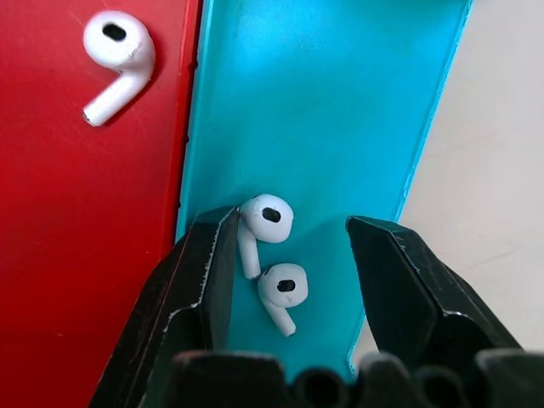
- estimated 3D distance, pixel (121,50) to pixel (385,124) (mm): 78
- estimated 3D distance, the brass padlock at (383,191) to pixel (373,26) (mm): Not in the image
- pixel (27,65) distance to camera (mm): 88
- pixel of the red tray: (77,212)
- blue tray visible: Yes
